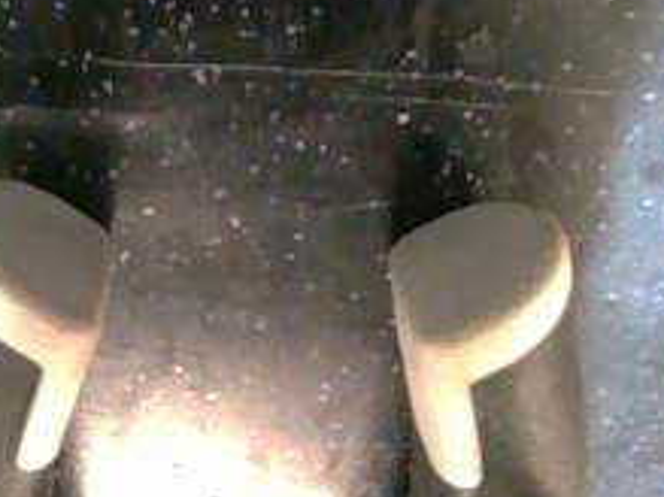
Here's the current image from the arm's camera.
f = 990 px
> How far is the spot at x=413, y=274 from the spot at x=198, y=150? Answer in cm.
1.9 centimeters
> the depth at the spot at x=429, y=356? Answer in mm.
74 millimeters
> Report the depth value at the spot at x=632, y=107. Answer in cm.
7.7 centimeters
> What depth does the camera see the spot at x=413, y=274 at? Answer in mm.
77 millimeters
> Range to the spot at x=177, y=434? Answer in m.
0.086 meters
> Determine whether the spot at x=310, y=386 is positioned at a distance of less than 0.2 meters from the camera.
yes
